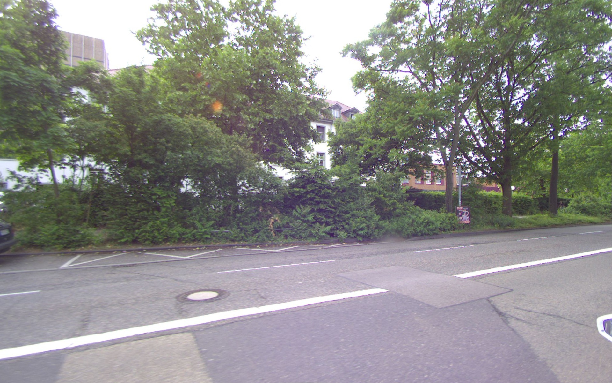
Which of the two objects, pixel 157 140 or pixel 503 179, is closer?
pixel 157 140

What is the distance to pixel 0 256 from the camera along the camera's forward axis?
350 inches

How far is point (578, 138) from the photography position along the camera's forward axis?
114 feet

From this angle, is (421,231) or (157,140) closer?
(157,140)

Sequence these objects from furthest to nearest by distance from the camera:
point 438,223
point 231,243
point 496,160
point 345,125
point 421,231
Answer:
point 345,125 > point 496,160 > point 438,223 > point 421,231 > point 231,243

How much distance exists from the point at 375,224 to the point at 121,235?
9665mm

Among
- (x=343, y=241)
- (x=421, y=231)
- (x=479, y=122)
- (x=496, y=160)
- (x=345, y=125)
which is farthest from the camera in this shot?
(x=345, y=125)

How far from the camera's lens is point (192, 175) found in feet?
36.9

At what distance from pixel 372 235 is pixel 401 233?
5.00 feet

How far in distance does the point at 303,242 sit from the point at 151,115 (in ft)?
23.0

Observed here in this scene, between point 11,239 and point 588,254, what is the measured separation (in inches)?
606

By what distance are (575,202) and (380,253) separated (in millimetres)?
26195

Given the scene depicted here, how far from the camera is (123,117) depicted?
35.5ft

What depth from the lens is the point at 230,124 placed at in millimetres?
19443

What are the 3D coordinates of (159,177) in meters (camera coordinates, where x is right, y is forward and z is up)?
(-5.20, 10.98, 0.55)

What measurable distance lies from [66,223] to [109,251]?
2097 millimetres

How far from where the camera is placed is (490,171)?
75.8 ft

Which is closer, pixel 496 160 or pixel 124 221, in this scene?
pixel 124 221

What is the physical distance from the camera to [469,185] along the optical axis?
1809cm

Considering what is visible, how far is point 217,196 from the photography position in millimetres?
12207

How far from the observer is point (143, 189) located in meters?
10.6

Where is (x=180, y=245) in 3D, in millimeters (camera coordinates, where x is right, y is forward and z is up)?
(-4386, 10732, -1684)

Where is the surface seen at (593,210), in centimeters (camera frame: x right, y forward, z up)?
(2390, 2630, -131)
